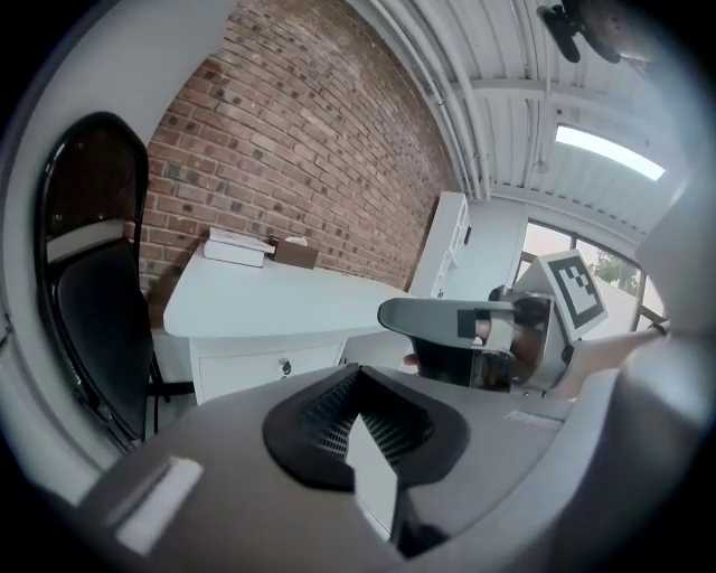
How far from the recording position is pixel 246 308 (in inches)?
9.07

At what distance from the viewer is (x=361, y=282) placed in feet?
3.162

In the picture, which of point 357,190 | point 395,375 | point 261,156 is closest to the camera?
point 395,375

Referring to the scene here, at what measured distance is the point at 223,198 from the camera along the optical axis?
0.514 m

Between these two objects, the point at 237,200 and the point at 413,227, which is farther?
the point at 413,227

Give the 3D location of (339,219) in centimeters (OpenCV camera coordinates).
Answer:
(-11.2, -38.4, 95.6)

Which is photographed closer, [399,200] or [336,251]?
[336,251]

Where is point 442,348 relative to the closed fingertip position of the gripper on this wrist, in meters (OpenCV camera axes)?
(0.056, -0.004, 0.007)

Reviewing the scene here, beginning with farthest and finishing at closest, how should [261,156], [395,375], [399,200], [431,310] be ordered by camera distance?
1. [399,200]
2. [261,156]
3. [431,310]
4. [395,375]

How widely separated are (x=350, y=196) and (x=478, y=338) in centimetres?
103.2

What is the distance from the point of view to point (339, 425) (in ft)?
0.269

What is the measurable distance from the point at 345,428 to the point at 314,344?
0.278 meters

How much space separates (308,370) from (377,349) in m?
0.651

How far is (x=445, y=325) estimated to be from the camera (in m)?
0.112

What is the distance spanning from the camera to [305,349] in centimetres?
34.0

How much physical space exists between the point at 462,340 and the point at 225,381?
1.167ft

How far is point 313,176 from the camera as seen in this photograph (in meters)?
0.747

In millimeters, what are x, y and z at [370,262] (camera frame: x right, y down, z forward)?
(97, -174, 1302)

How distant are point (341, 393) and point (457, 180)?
298.6 centimetres

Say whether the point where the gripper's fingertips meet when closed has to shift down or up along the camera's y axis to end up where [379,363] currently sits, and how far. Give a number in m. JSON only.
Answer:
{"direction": "down", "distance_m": 0.406}

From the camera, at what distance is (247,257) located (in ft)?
1.412

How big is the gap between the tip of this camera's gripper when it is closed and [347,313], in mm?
273

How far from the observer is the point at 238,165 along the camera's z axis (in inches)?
19.81

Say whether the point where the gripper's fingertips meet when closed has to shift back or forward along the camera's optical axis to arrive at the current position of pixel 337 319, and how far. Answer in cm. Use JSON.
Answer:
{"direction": "forward", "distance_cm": 21.8}

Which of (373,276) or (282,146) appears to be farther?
(373,276)

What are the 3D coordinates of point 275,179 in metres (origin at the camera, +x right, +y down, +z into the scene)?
(-0.365, -0.465, 0.631)

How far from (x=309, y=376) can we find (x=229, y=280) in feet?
1.066
